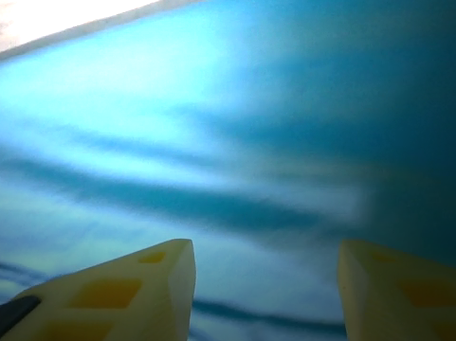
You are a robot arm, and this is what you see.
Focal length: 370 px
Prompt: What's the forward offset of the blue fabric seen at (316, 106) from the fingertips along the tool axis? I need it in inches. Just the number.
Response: 0.9

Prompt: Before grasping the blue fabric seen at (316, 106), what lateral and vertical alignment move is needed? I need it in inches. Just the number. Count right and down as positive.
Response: [0.5, -1.2]

